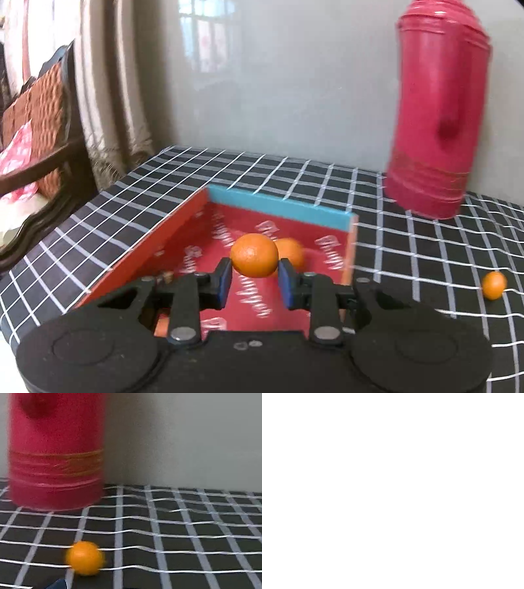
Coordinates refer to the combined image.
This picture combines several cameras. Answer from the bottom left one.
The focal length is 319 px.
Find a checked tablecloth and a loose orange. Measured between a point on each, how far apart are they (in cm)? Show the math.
Checked tablecloth: at (257, 548), depth ≈ 37.9 cm
Loose orange: at (85, 558), depth ≈ 27.7 cm
Difference across the image ≈ 18.3 cm
Depth difference = 37.9 − 27.7 = 10.2 cm
Distance = √(difference across the image² + depth difference²) = √(18.3² + 10.2²) = 21.0 cm
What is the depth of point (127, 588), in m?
0.276
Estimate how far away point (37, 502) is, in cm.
39.7
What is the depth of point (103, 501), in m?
0.456
